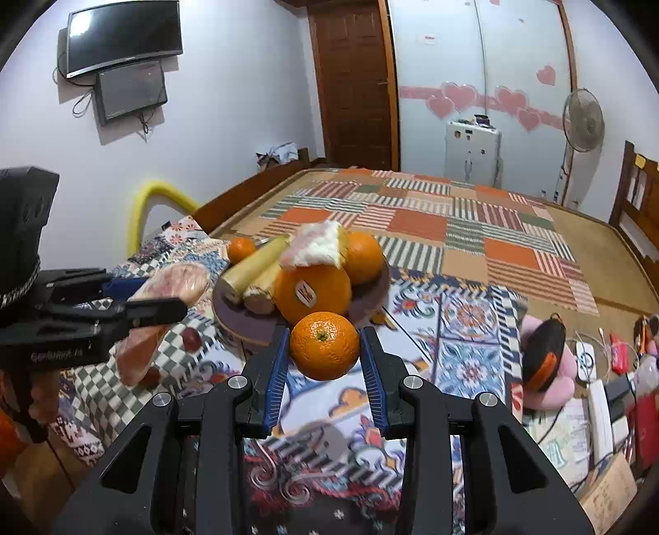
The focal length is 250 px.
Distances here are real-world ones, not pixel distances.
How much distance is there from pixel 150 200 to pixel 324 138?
6.882 feet

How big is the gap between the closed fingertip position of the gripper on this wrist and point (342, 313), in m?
0.078

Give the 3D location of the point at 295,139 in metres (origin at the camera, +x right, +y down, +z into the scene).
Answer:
(-0.261, -1.319, 2.267)

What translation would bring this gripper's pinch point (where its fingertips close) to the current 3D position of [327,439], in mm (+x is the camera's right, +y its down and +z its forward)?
(3, 81, 23)

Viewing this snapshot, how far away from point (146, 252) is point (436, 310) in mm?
725

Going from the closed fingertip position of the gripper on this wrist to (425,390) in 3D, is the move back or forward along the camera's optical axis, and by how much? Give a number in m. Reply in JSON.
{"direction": "back", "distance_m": 0.062}

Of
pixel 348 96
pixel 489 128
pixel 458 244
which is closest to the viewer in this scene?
pixel 458 244

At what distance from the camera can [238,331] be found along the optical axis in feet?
0.707

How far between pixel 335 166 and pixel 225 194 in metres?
2.153

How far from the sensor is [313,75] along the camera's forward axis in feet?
7.036

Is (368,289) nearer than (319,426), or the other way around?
(319,426)

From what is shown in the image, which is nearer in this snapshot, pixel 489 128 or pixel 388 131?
pixel 489 128

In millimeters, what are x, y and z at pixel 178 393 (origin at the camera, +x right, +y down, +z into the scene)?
(-128, 108, 185)

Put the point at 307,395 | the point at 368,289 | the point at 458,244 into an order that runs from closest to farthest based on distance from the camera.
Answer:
1. the point at 307,395
2. the point at 368,289
3. the point at 458,244

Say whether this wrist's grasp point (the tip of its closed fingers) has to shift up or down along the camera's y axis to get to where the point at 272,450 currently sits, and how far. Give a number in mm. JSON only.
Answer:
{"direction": "down", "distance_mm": 88}

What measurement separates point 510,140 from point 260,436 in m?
2.161

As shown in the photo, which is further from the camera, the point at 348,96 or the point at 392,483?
the point at 348,96

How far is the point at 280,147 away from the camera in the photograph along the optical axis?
179.9cm

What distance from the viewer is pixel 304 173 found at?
1305 mm

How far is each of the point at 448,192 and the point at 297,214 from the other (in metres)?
0.636

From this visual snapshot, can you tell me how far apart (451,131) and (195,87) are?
5.358 ft

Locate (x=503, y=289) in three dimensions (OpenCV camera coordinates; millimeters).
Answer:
(213, 20, 243)

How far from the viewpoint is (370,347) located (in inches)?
3.84

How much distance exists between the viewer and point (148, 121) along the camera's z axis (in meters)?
0.942

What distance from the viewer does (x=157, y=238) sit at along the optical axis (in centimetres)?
65.6

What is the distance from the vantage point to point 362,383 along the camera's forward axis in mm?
186

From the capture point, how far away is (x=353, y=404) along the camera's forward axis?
173 mm
